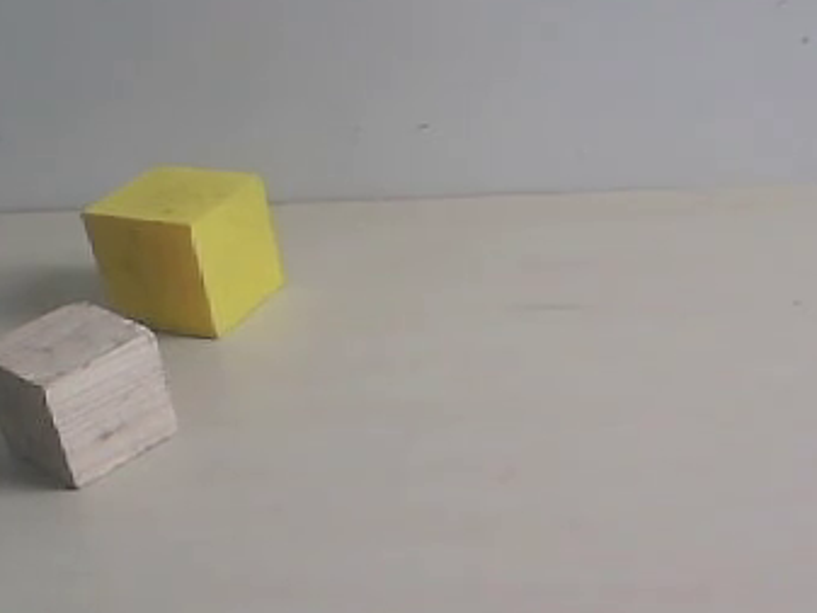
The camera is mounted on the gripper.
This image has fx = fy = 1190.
With the gripper at the image centre, which of its sides is less likely to bump the tiny cube seen at [71, 381], right or left? Right.
If I poke the tiny cube seen at [71, 381] on its right side, will it slide toward the centre of the photo? No.
